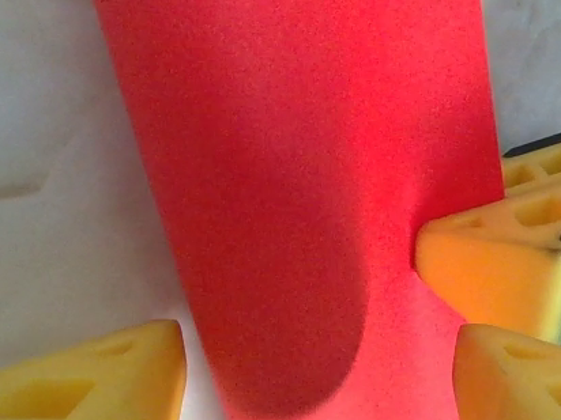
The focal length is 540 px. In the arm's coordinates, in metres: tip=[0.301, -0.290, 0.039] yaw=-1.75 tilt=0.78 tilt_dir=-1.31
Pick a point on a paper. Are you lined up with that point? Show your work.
Paper: pixel (283, 95)
Going straight down, the gripper lands at: (260, 314)
Error right in the picture ~ 0.003 m
Error up in the picture ~ 0.043 m
Picture right, in the arm's axes = (cos(yaw), sin(yaw)) = (cos(-1.75), sin(-1.75)) = (-0.178, -0.984)
Picture up, in the arm's axes = (-sin(yaw), cos(yaw)) = (0.984, -0.178)
Move = error right * picture right + error up * picture up = 0.003 * (-0.178, -0.984) + 0.043 * (0.984, -0.178) = (0.042, -0.011) m
Target = tip + move = (0.301, -0.290) + (0.042, -0.011) = (0.343, -0.301) m
Length of the move = sqrt(0.042**2 + (-0.011)**2) = 0.043 m
Lined up (within 0.02 m)? 0.043 >= 0.02, so no
